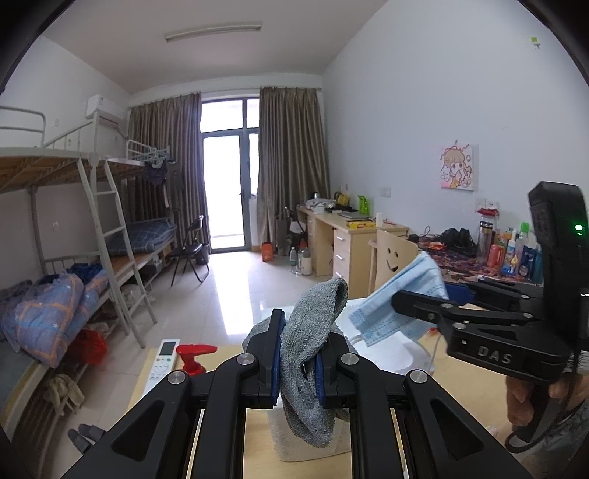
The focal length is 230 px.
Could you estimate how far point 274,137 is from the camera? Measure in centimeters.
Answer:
Depth: 320 cm.
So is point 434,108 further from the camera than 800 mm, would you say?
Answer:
Yes.
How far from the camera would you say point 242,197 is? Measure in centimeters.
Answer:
I'd say 355 cm.
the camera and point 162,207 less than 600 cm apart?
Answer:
Yes.
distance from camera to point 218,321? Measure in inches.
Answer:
About 71 in from the camera.
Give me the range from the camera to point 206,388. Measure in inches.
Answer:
Around 3 in.
